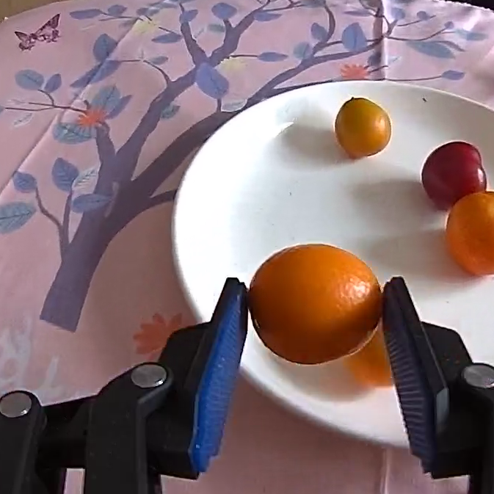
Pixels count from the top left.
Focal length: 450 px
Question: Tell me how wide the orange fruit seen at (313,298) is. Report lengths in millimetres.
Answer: 35 millimetres

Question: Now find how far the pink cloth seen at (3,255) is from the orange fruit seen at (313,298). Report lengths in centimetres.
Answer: 21 centimetres

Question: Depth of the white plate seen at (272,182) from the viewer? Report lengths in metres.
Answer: 0.28 metres

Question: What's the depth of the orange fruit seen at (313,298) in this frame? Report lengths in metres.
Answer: 0.11 metres

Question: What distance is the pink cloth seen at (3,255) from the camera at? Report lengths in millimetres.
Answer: 220 millimetres

